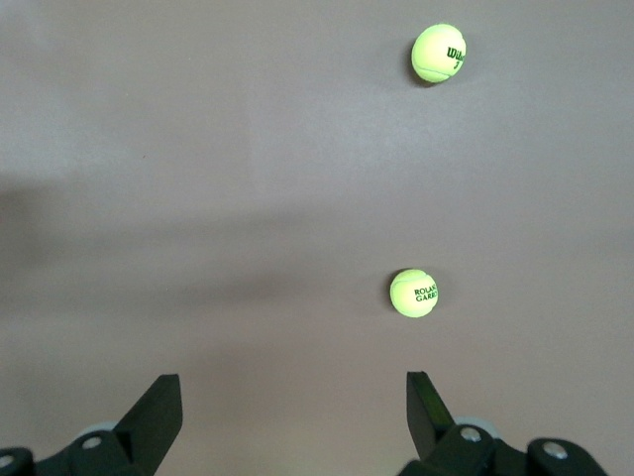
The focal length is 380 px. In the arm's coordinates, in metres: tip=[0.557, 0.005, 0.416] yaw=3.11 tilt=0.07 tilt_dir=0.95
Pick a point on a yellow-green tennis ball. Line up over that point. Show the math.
Yellow-green tennis ball: at (439, 52)
Where the gripper would land: (319, 231)
Offset right in the picture ≈ 0.151 m
Offset up in the picture ≈ 0.231 m
Picture right, in the arm's axes = (cos(yaw), sin(yaw)) = (cos(3.11), sin(3.11)) = (-1.000, 0.032)
Picture up, in the arm's axes = (-sin(yaw), cos(yaw)) = (-0.032, -1.000)
Move = offset right * picture right + offset up * picture up = 0.151 * (-1.000, 0.032) + 0.231 * (-0.032, -1.000) = (-0.158, -0.226) m
New position = tip + move = (0.557, 0.005) + (-0.158, -0.226) = (0.399, -0.221) m
Distance to move = sqrt((-0.158)^2 + (-0.226)^2) = 0.276 m
Lined up before the move (within 0.02 m)? 0.276 >= 0.02, so no
